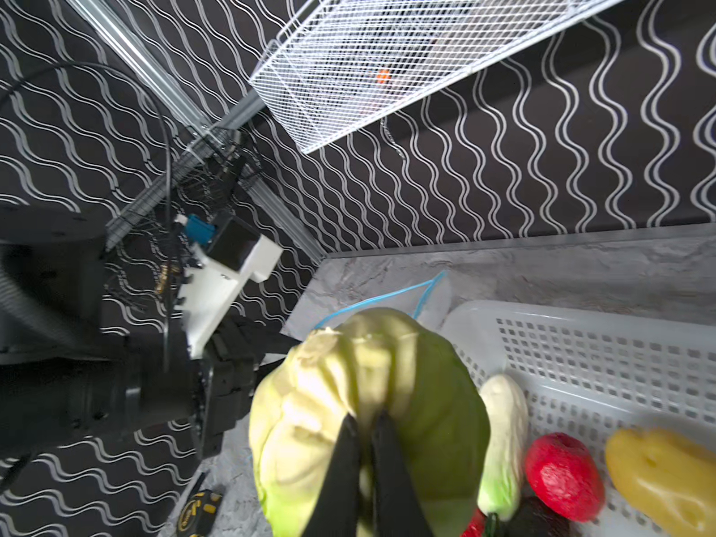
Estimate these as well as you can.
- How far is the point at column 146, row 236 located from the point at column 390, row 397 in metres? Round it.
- 0.70 m
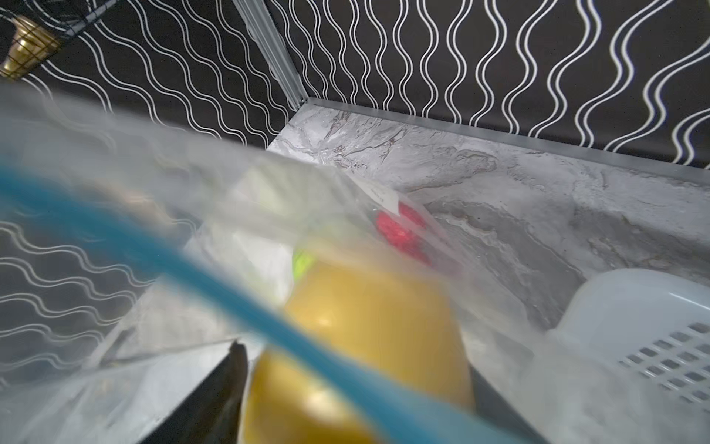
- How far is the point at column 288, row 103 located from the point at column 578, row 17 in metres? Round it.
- 0.53 m
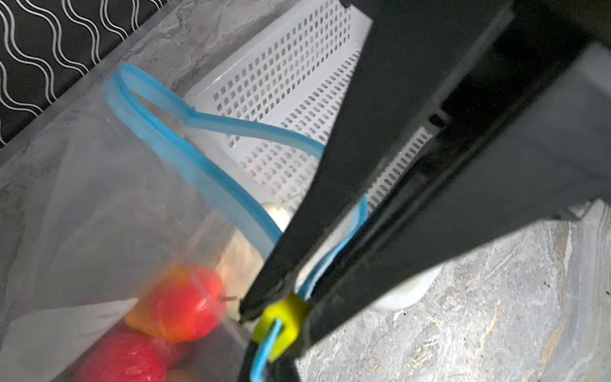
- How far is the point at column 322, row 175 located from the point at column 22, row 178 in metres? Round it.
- 0.44 m
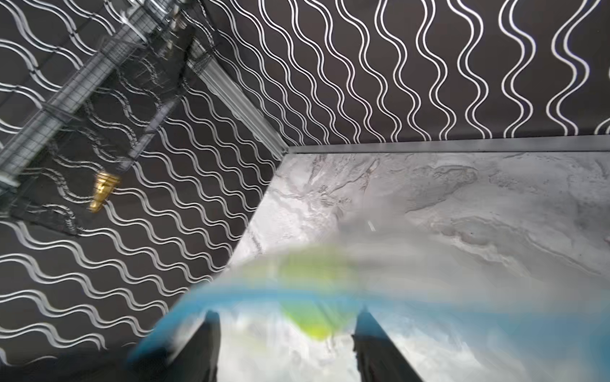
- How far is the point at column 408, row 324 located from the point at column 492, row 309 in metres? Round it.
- 0.08 m
